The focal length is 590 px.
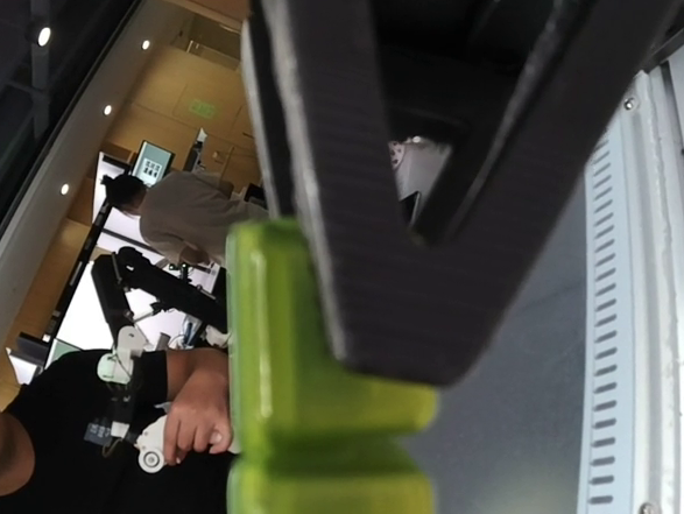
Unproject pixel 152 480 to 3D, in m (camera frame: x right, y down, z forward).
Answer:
(-0.322, 0.381, 0.947)

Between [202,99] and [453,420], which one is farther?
[202,99]

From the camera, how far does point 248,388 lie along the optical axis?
0.241ft

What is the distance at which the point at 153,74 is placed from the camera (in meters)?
6.226

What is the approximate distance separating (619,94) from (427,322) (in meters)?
0.035

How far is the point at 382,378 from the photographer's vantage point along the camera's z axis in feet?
0.205

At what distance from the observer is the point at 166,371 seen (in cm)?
95.5

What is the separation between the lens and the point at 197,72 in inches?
247.79

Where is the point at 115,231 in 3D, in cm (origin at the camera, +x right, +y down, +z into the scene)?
(-136.9, -15.5, 346.0)

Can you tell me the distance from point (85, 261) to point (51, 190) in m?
2.391

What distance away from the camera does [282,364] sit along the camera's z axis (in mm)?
72

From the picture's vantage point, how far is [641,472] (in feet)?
0.919

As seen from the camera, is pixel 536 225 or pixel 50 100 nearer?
pixel 536 225

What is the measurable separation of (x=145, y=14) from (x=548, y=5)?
269.94 inches

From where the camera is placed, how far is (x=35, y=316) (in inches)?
205.87

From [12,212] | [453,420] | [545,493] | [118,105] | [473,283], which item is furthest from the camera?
[118,105]

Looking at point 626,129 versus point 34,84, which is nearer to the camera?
point 626,129

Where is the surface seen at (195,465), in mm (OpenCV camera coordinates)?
(-256, 365, 990)

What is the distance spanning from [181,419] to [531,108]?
2.752 ft

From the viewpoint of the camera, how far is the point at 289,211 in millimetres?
113

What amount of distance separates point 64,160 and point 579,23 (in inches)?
239.85

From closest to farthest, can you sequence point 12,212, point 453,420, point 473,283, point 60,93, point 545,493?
point 473,283 → point 545,493 → point 453,420 → point 12,212 → point 60,93

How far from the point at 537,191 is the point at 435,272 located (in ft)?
0.048
